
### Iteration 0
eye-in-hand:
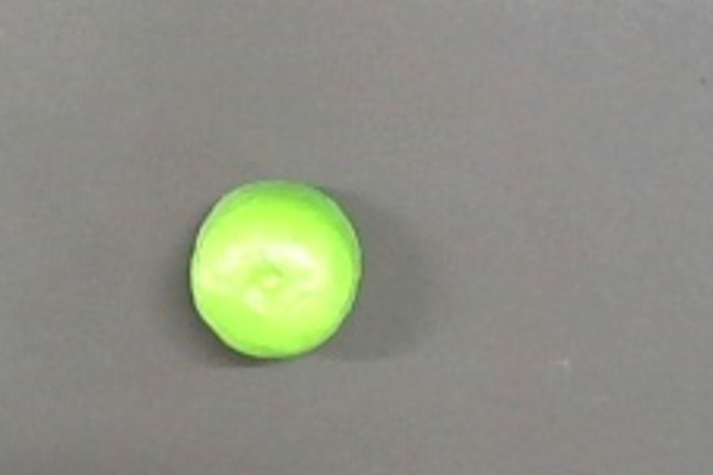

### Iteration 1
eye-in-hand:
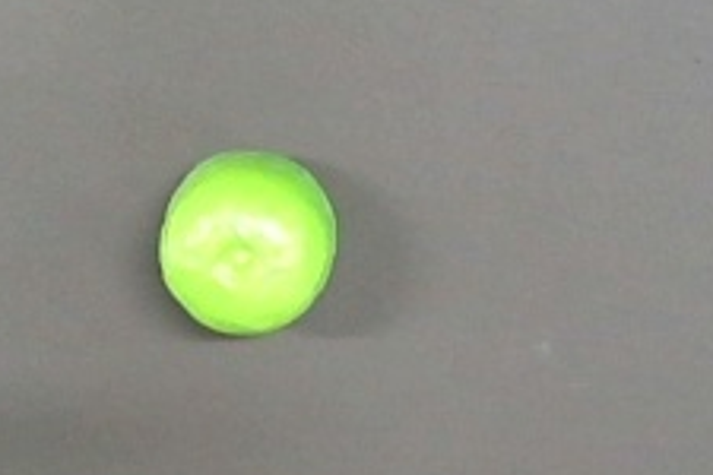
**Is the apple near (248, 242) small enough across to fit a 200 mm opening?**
yep

